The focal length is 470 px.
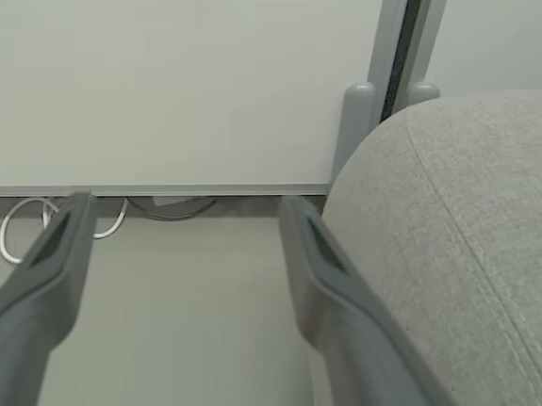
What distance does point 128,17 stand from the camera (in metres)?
0.525

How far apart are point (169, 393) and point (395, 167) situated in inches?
14.28

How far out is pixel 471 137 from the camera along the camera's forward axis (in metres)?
0.300

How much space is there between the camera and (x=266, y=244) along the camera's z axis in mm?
714

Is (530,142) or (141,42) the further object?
(141,42)

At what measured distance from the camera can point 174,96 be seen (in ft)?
1.949

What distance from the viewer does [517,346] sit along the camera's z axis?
7.57 inches

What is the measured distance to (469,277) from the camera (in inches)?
8.86

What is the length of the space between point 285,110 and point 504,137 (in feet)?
1.204

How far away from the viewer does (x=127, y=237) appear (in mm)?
695

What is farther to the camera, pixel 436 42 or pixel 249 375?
pixel 436 42

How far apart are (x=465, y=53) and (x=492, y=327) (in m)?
0.494

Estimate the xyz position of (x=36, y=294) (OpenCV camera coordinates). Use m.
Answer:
(-0.039, 0.015, 0.072)

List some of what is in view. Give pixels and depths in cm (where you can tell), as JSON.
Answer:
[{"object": "pale wheeled partition panel", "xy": [17, 19], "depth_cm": 50.6}, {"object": "white cable", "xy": [3, 235]}]

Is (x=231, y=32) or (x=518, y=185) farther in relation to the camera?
(x=231, y=32)

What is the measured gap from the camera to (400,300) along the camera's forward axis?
0.825 ft

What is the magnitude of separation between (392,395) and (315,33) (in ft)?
1.822

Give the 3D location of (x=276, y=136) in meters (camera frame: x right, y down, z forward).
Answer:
(0.006, -0.093, 0.651)
